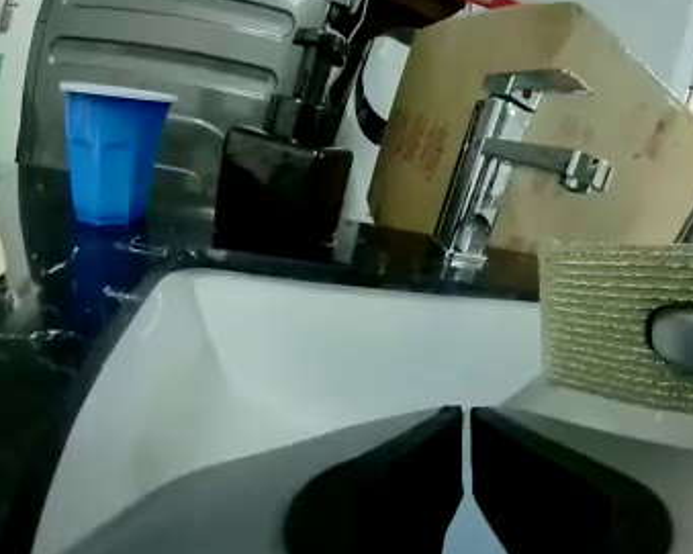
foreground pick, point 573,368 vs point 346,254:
point 573,368
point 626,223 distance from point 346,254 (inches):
17.6
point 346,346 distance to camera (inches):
9.0
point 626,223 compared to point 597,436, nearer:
point 597,436
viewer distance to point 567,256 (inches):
4.7
